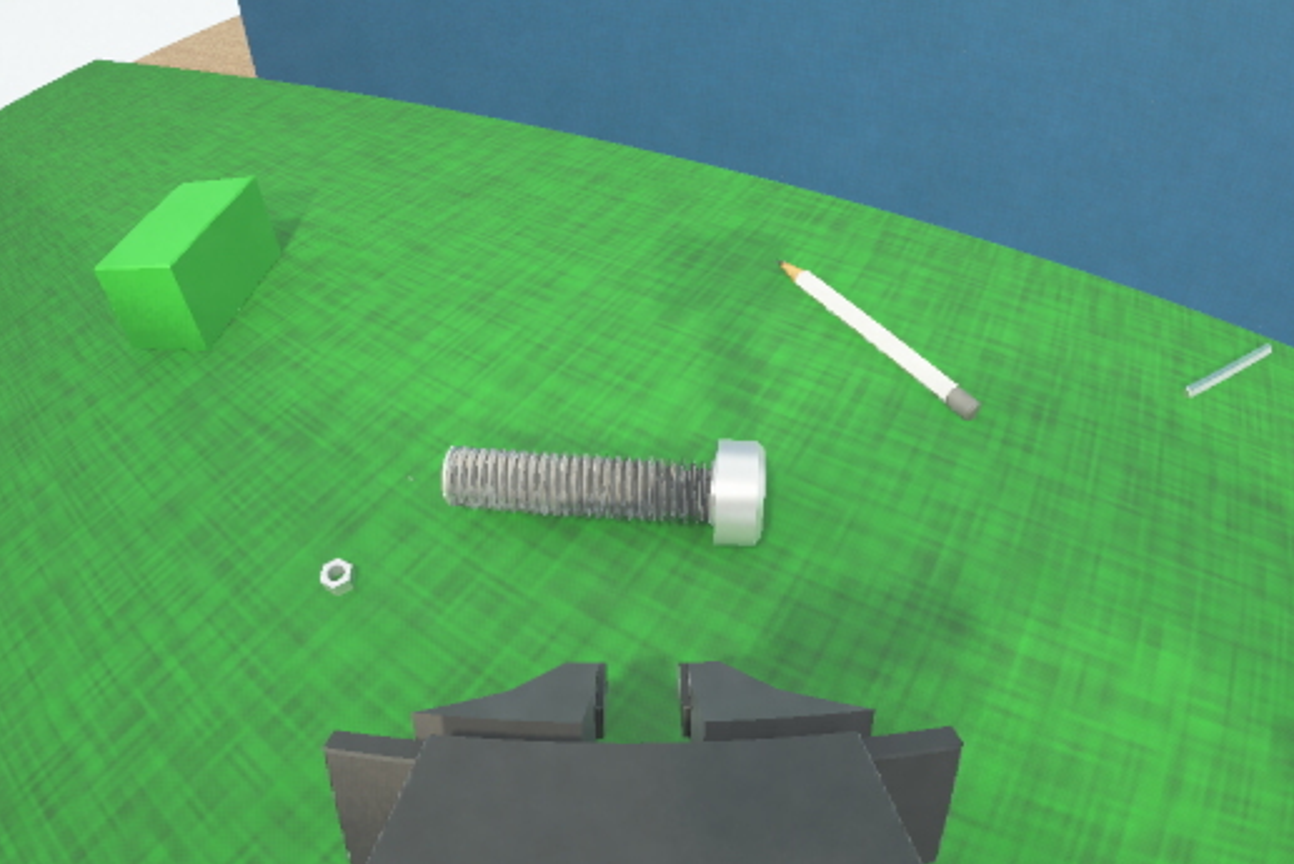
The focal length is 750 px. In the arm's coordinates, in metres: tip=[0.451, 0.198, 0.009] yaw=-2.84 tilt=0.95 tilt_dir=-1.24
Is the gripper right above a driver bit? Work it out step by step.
Driver bit: at (1227, 371)
Where the gripper would land if lowered vertically: (651, 756)
Error right in the picture ≈ 0.248 m
Error up in the picture ≈ 0.119 m
Picture right, in the arm's axes = (cos(yaw), sin(yaw)) = (cos(-2.84), sin(-2.84)) = (-0.955, -0.297)
Picture up, in the arm's axes = (-sin(yaw), cos(yaw)) = (0.297, -0.955)
Move = error right · picture right + error up · picture up = 0.248 · (-0.955, -0.297) + 0.119 · (0.297, -0.955) = (-0.201, -0.187) m
Target = tip + move = (0.451, 0.198) + (-0.201, -0.187) = (0.250, 0.011) m
Distance to move = √((-0.201)² + (-0.187)²) = 0.275 m
Lined up (within 0.02 m)? 0.275 ≥ 0.02, so no
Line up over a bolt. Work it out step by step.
Bolt: at (614, 487)
Where the gripper would land if lowered vertically: (651, 756)
Error right in the picture ≈ -0.009 m
Error up in the picture ≈ 0.073 m
Picture right, in the arm's axes = (cos(yaw), sin(yaw)) = (cos(-2.84), sin(-2.84)) = (-0.955, -0.297)
Picture up, in the arm's axes = (-sin(yaw), cos(yaw)) = (0.297, -0.955)
Move = error right · picture right + error up · picture up = -0.009 · (-0.955, -0.297) + 0.073 · (0.297, -0.955) = (0.030, -0.067) m
Target = tip + move = (0.451, 0.198) + (0.030, -0.067) = (0.481, 0.131) m
Distance to move = √(0.030² + (-0.067)²) = 0.073 m
Already lined up (within 0.02 m)? 0.073 ≥ 0.02, so no
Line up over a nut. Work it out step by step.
Nut: at (334, 572)
Where the gripper would land if lowered vertically: (651, 756)
Error right in the picture ≈ -0.098 m
Error up in the picture ≈ 0.055 m
Picture right, in the arm's axes = (cos(yaw), sin(yaw)) = (cos(-2.84), sin(-2.84)) = (-0.955, -0.297)
Picture up, in the arm's axes = (-sin(yaw), cos(yaw)) = (0.297, -0.955)
Move = error right · picture right + error up · picture up = -0.098 · (-0.955, -0.297) + 0.055 · (0.297, -0.955) = (0.110, -0.023) m
Target = tip + move = (0.451, 0.198) + (0.110, -0.023) = (0.561, 0.175) m
Distance to move = √(0.110² + (-0.023)²) = 0.112 m
Already lined up (within 0.02 m)? 0.112 ≥ 0.02, so no
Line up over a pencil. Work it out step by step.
Pencil: at (887, 344)
Where the gripper would land if lowered vertically: (651, 756)
Error right in the picture ≈ 0.093 m
Error up in the picture ≈ 0.148 m
Picture right, in the arm's axes = (cos(yaw), sin(yaw)) = (cos(-2.84), sin(-2.84)) = (-0.955, -0.297)
Picture up, in the arm's axes = (-sin(yaw), cos(yaw)) = (0.297, -0.955)
Move = error right · picture right + error up · picture up = 0.093 · (-0.955, -0.297) + 0.148 · (0.297, -0.955) = (-0.045, -0.169) m
Target = tip + move = (0.451, 0.198) + (-0.045, -0.169) = (0.406, 0.029) m
Distance to move = √((-0.045)² + (-0.169)²) = 0.175 m
Already lined up (within 0.02 m)? 0.175 ≥ 0.02, so no
